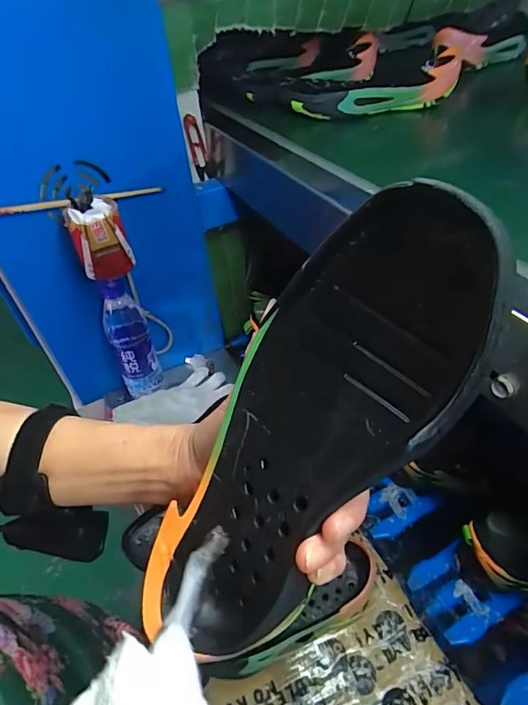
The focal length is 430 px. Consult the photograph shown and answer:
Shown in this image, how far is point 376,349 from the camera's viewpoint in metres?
0.20

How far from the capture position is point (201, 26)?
54.5 cm

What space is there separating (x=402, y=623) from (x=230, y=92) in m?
0.76

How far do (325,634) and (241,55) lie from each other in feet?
2.84

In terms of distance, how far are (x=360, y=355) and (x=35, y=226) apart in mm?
528

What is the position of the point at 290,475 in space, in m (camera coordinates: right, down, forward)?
(0.014, 0.063, 0.222)

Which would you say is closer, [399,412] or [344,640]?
[399,412]

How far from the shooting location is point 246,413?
236 mm

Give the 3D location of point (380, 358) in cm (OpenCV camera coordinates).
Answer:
(5.3, 0.3, 19.7)

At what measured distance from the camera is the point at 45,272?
0.62 metres

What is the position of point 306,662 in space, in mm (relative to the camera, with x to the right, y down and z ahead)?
(46, 332, 462)

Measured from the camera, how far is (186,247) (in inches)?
27.48

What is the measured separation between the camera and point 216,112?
650 mm

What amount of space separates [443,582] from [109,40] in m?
0.80

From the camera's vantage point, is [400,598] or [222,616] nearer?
[222,616]

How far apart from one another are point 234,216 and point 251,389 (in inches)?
19.66

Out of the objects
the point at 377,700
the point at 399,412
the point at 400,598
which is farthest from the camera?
the point at 400,598

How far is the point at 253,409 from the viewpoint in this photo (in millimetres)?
235

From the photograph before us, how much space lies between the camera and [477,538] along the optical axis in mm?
474

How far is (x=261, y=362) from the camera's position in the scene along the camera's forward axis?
0.749ft

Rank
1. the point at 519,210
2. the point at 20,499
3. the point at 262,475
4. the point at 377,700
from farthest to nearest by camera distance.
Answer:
the point at 519,210
the point at 377,700
the point at 20,499
the point at 262,475

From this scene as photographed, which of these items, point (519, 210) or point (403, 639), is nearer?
point (403, 639)

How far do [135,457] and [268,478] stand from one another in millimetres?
99
